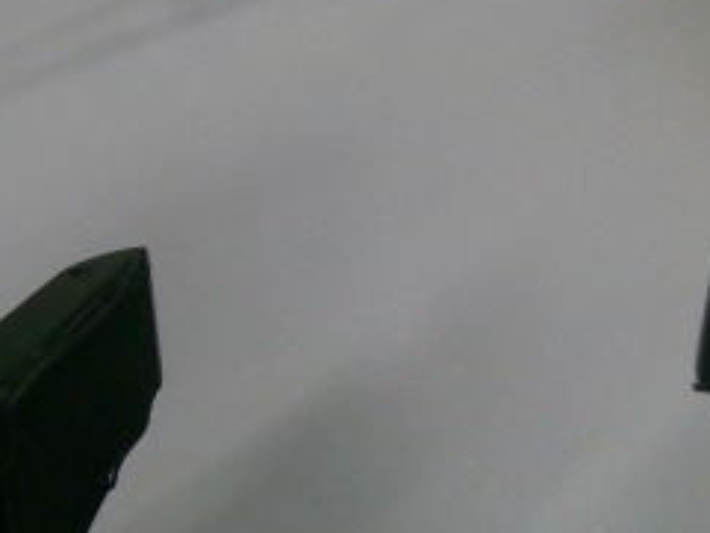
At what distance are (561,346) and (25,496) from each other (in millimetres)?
124

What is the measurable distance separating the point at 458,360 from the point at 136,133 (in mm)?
115

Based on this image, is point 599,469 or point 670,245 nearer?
point 599,469

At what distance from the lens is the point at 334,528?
13.2 cm

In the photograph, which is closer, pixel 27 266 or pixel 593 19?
pixel 27 266

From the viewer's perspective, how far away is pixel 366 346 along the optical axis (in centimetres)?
15.5

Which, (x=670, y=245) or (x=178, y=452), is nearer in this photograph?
(x=178, y=452)

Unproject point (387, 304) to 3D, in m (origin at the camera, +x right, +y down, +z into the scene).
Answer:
(0.008, 0.009, 0.161)

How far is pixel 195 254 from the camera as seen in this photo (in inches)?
6.59

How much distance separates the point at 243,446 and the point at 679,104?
0.172 meters

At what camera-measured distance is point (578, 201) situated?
18.1cm

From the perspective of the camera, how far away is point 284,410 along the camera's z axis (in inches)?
5.73

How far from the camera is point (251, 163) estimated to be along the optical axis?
18.5 centimetres

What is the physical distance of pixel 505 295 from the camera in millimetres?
163

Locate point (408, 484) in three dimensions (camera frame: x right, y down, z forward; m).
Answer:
(0.011, 0.046, 0.137)

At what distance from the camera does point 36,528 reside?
67mm

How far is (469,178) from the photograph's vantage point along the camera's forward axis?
185mm

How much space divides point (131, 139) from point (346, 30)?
3.28 inches

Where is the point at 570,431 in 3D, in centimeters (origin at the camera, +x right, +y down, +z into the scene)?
(4.8, 3.7, 14.4)

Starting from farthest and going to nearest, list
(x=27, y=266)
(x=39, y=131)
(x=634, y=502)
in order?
(x=39, y=131) → (x=27, y=266) → (x=634, y=502)

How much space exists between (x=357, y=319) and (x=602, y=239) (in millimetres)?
72

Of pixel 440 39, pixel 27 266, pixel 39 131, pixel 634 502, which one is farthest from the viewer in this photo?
pixel 440 39

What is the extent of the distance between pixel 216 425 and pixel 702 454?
0.354 ft
